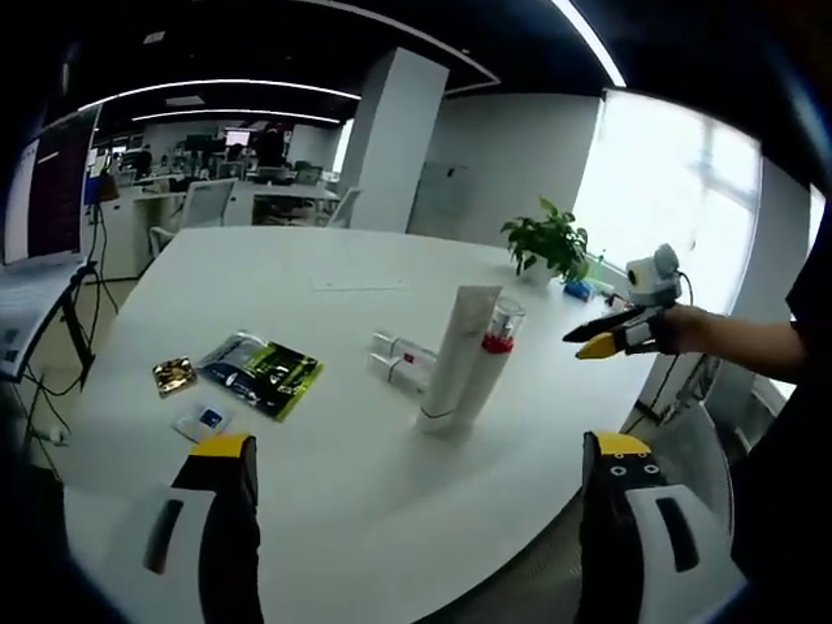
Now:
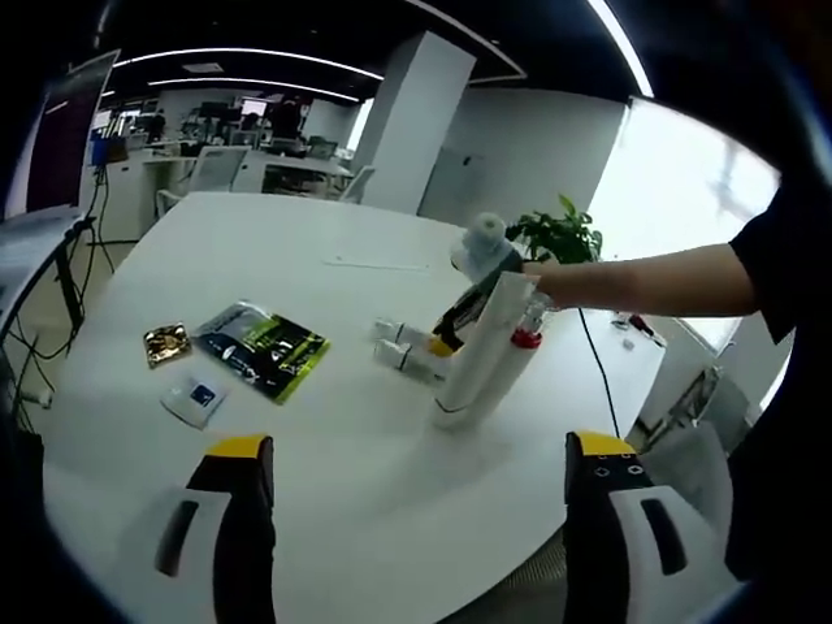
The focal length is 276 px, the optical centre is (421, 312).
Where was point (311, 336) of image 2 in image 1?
[305, 359]
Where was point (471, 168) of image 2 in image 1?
[455, 179]
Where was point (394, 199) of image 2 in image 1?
[383, 218]
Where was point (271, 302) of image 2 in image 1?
[266, 331]
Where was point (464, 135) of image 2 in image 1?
[446, 147]
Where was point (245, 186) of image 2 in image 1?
[235, 218]
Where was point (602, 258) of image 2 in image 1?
[589, 253]
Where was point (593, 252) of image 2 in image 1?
[578, 250]
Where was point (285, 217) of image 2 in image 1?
[275, 248]
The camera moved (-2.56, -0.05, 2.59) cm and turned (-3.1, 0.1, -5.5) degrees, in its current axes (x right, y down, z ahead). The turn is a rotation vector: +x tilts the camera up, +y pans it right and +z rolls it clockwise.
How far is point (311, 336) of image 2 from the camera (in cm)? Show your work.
Match in image 1: (305, 359)
Lens distortion: too large to triangulate
Depth ≈ 33.8 cm
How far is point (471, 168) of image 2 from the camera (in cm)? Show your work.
Match in image 1: (455, 179)
Lens distortion: too large to triangulate
Depth ≈ 331.6 cm
